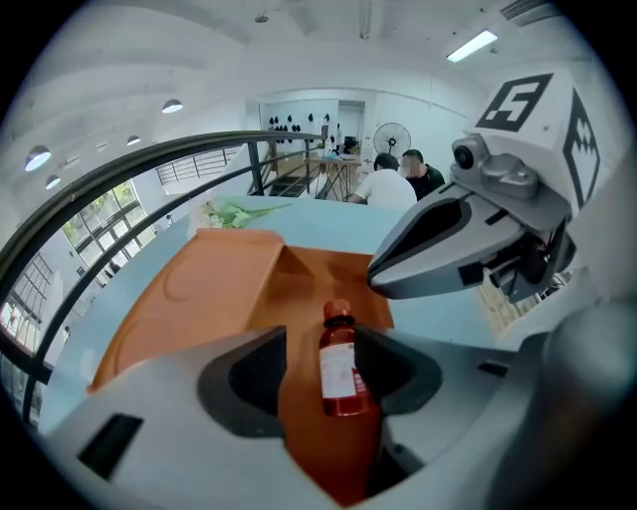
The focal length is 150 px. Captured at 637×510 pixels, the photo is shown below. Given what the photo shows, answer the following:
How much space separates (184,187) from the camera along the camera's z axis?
344.1cm

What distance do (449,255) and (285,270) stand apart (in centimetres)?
19.4

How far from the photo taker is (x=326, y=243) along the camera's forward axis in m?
0.316

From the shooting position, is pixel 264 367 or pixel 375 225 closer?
pixel 264 367

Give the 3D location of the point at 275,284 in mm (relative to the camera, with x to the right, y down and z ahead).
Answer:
(-61, 41, 206)

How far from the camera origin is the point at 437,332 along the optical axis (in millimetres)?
172

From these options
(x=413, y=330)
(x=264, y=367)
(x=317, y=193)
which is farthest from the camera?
(x=317, y=193)

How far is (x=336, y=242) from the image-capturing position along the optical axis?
12.59 inches

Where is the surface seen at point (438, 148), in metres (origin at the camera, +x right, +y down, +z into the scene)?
(3.003, -2.677, 2.678)

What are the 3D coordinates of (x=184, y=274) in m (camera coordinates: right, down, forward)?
(-0.149, 0.021, 0.134)

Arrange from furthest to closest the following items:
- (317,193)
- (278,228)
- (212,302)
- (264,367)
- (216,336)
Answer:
1. (317,193)
2. (278,228)
3. (212,302)
4. (216,336)
5. (264,367)

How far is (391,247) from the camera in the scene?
11.0 centimetres

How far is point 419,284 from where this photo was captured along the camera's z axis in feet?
0.276

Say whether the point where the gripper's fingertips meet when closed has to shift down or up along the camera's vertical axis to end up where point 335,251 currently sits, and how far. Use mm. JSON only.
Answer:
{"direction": "up", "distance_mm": 59}

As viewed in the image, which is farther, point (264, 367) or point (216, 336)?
point (216, 336)

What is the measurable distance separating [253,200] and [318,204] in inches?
8.88

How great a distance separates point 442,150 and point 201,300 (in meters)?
4.853

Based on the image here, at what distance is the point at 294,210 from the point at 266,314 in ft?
1.061

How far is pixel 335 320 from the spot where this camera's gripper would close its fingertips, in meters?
0.035

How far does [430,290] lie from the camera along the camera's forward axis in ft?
0.272

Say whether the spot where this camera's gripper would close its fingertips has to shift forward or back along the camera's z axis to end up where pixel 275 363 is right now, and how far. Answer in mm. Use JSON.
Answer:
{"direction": "back", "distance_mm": 39}

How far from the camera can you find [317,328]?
0.166 metres

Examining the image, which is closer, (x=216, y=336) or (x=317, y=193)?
(x=216, y=336)

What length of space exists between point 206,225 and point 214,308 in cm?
21.9

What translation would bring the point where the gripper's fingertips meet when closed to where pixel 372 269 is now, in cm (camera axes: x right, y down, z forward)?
(3.4, -4.3, 0.1)

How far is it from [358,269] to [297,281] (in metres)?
0.089

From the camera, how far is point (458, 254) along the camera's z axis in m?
0.065
